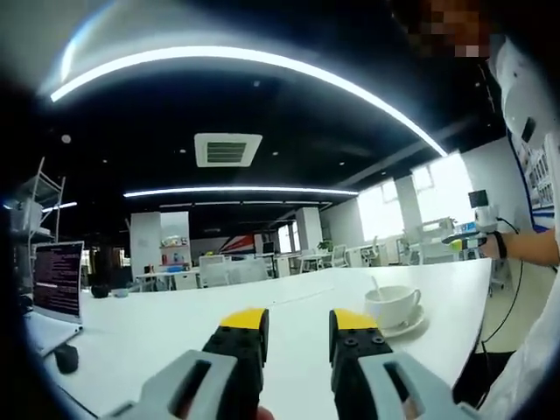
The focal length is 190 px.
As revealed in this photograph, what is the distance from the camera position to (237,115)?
209.5 centimetres

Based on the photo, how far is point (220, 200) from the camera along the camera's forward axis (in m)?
5.078

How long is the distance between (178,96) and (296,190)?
371.4cm

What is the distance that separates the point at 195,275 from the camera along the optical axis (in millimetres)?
3076

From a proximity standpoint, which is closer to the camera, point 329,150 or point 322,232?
point 329,150

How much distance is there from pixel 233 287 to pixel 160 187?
3.685 metres

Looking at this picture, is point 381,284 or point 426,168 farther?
point 426,168

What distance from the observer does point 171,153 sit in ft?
7.893

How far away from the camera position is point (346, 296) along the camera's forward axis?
586 millimetres

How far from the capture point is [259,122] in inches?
91.75

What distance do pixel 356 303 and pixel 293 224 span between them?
5.883m

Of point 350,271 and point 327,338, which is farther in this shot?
point 350,271

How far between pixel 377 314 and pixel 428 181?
5.276 m

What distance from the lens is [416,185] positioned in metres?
4.285

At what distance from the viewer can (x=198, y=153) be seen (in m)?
2.423

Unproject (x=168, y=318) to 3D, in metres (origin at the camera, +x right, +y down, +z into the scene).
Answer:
(-0.405, 0.301, 0.449)

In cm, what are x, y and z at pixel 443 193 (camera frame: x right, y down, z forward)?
(392.1, -83.2, 358.0)

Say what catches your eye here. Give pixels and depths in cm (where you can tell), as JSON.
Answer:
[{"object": "laptop", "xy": [58, 280]}, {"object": "spoon", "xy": [375, 287]}, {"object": "white cup", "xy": [391, 304], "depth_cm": 26.4}, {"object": "broad white tabletop", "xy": [289, 306], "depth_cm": 56.6}]
